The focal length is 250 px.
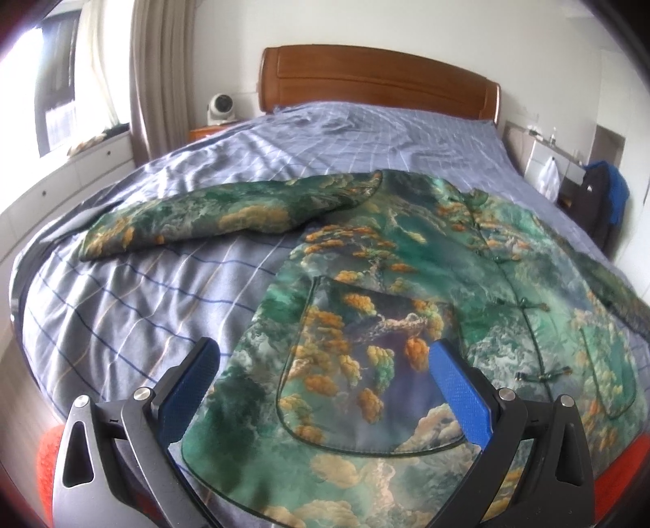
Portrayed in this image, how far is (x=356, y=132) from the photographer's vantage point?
104.9 cm

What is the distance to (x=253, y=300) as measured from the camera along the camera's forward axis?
0.781 feet

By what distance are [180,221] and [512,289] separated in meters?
0.425

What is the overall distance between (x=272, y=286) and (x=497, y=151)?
1.690 meters

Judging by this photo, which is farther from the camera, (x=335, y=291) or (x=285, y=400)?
(x=335, y=291)

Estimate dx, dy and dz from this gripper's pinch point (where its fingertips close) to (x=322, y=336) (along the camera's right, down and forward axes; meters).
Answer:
(0.001, 0.017, 0.055)

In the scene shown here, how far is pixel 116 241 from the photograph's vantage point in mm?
261

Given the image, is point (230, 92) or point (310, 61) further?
point (230, 92)

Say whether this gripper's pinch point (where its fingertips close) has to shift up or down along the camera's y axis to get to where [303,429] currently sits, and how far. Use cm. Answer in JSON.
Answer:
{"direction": "down", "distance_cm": 6.5}

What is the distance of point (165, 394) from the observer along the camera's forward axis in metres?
0.064

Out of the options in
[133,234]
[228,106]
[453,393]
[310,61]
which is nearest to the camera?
[453,393]

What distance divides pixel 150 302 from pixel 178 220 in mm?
115

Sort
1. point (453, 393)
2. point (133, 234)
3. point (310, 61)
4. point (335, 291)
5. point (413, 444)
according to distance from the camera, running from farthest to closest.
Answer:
1. point (310, 61)
2. point (133, 234)
3. point (335, 291)
4. point (413, 444)
5. point (453, 393)

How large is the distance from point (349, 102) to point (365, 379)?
5.583ft

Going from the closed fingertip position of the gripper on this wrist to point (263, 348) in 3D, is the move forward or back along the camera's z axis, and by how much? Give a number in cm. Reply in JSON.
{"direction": "forward", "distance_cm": 4.8}

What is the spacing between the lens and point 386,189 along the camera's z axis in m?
0.404

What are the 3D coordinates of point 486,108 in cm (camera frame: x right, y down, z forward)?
(124.7, -121.6, 130.0)

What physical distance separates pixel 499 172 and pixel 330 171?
2.912ft

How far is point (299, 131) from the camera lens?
3.058 ft

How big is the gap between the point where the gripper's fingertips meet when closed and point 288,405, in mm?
61

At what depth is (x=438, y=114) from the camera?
1.363 meters

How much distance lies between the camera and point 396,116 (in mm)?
1307

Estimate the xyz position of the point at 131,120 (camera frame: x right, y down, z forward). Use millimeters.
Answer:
(-1498, -1164, 1274)

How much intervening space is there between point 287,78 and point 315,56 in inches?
10.71

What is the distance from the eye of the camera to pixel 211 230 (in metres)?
0.294

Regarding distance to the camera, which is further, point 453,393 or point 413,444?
point 413,444

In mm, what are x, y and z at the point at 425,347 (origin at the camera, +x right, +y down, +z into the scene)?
(84, 63, 184)
